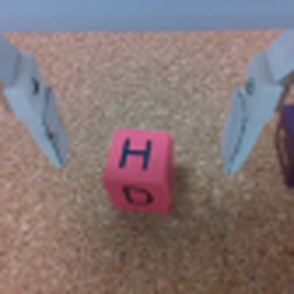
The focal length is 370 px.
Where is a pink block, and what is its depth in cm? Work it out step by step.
Position in the image: (141, 173)
Opposite edges: (106, 171), (173, 171)
Size in pixels = 173 - 106 = 67 px
Actual size ~ 3.7 cm
Distance = focal length * actual size / size in pixels = 370 * 3.7 / 67 = 20.4 cm
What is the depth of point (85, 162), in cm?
25.7
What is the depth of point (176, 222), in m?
0.224
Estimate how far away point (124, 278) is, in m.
0.207
